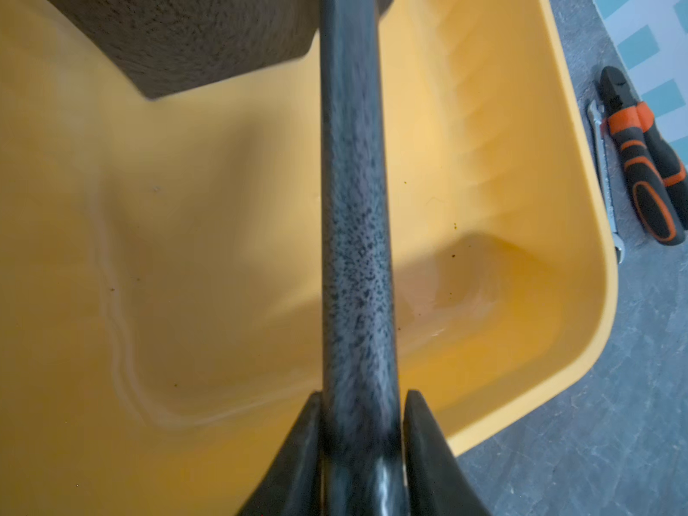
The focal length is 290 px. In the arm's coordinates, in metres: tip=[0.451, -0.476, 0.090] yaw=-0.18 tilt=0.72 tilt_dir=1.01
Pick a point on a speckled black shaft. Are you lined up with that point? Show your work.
Speckled black shaft: pixel (360, 389)
Going straight down, the gripper lands at: (362, 414)
Error right in the picture ≈ -0.009 m
Error up in the picture ≈ 0.014 m
Picture right, in the arm's axes = (cos(yaw), sin(yaw)) = (cos(-0.18), sin(-0.18)) = (0.984, -0.179)
Picture up, in the arm's axes = (-sin(yaw), cos(yaw)) = (0.179, 0.984)
Move = error right × picture right + error up × picture up = -0.009 × (0.984, -0.179) + 0.014 × (0.179, 0.984) = (-0.006, 0.015) m
Target = tip + move = (0.451, -0.476) + (-0.006, 0.015) = (0.445, -0.461) m
Length of the move = √((-0.006)² + 0.015²) = 0.016 m
Lined up (within 0.02 m)? 0.016 < 0.02, so yes
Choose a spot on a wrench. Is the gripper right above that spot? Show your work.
Wrench: pixel (593, 112)
Going straight down, the gripper lands at: (362, 414)
Error right in the picture ≈ 0.240 m
Error up in the picture ≈ 0.196 m
Picture right, in the arm's axes = (cos(yaw), sin(yaw)) = (cos(-0.18), sin(-0.18)) = (0.984, -0.179)
Picture up, in the arm's axes = (-sin(yaw), cos(yaw)) = (0.179, 0.984)
Move = error right × picture right + error up × picture up = 0.240 × (0.984, -0.179) + 0.196 × (0.179, 0.984) = (0.271, 0.150) m
Target = tip + move = (0.451, -0.476) + (0.271, 0.150) = (0.722, -0.326) m
Length of the move = √(0.271² + 0.150²) = 0.310 m
Lined up (within 0.02 m)? 0.310 ≥ 0.02, so no
